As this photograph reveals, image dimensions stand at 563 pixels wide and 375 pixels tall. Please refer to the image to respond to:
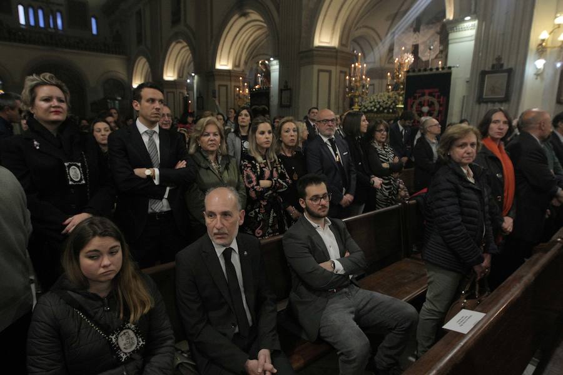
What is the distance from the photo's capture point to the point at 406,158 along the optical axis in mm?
5746

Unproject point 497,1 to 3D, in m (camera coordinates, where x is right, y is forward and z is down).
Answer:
(4.06, 6.46, -3.49)

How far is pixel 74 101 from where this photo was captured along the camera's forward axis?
2117cm

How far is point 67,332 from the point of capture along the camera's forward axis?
4.58ft

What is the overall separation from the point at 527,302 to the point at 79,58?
24867 millimetres

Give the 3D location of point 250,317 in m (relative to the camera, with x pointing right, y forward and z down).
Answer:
(-0.17, 1.93, 0.73)

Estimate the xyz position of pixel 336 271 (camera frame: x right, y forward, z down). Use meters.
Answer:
(0.35, 2.15, 0.53)

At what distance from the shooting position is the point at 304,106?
10.5 metres

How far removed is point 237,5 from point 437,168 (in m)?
12.6

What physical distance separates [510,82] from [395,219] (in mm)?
4986

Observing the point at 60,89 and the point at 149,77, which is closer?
the point at 60,89

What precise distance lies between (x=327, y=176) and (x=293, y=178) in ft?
1.29

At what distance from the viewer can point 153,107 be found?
8.02 ft

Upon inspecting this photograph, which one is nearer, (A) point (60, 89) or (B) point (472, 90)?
(A) point (60, 89)

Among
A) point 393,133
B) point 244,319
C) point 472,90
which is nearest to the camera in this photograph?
point 244,319

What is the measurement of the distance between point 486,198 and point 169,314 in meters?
2.22

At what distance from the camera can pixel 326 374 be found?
250 cm

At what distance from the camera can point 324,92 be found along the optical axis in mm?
10344

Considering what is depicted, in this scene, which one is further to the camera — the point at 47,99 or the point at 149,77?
the point at 149,77

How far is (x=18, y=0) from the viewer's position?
20.5 meters

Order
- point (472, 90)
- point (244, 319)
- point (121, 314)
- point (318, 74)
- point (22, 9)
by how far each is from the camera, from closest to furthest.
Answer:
point (121, 314)
point (244, 319)
point (472, 90)
point (318, 74)
point (22, 9)

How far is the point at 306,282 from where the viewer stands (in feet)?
7.04

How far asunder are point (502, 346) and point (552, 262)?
871 millimetres
